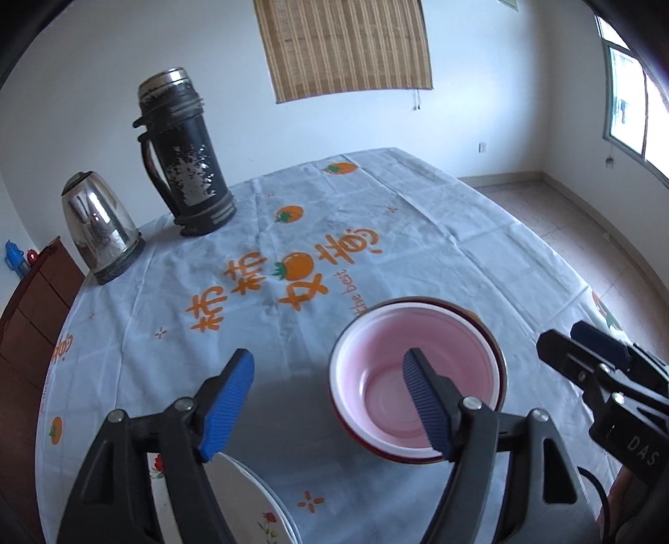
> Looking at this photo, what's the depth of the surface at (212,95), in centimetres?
~114.6 cm.
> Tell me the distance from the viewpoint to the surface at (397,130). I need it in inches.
~63.7 in.
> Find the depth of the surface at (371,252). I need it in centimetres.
~33.8 cm.
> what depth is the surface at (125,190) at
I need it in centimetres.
~132.7 cm.
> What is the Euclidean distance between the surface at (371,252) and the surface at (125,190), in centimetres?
~192.3 cm.
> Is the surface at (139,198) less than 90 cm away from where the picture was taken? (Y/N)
N.
